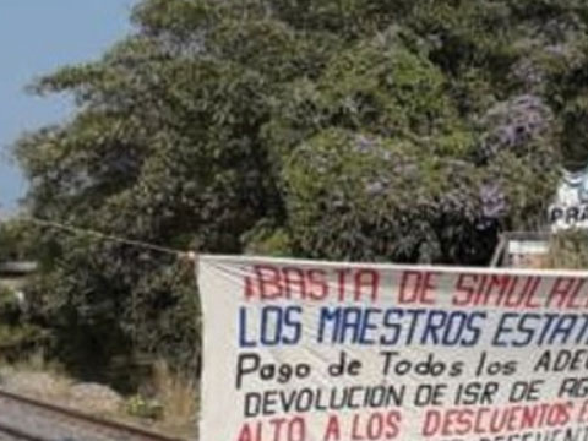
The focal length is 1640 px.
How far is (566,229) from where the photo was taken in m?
17.8

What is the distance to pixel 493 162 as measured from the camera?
2278cm

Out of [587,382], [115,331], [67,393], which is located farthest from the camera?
[115,331]

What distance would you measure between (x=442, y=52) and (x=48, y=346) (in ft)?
45.3

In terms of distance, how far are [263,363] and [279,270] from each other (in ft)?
1.80

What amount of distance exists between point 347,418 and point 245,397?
2.50 feet

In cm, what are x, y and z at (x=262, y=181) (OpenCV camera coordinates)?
(-53, -65, 2777)

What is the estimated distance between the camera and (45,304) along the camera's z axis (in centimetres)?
3301

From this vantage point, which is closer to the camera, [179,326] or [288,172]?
[288,172]

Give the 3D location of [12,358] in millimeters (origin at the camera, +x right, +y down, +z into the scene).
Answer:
(-6347, 3117, 37312)

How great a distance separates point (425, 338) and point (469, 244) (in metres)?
12.3

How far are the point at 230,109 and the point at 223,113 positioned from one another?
137mm

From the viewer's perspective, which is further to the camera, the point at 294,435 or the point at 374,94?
the point at 374,94

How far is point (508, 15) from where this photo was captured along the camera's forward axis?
2788cm

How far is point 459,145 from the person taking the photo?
75.0 feet

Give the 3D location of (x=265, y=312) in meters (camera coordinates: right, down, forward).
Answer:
(-0.16, 0.51, 9.11)

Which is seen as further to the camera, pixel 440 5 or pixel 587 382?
pixel 440 5

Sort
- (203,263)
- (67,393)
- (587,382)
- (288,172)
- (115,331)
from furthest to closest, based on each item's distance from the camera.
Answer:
(115,331)
(67,393)
(288,172)
(587,382)
(203,263)

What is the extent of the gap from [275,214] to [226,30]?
3495 millimetres

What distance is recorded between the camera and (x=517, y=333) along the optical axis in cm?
996

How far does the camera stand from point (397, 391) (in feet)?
32.0

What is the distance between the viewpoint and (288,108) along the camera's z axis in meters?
24.5

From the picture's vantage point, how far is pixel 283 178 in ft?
77.4
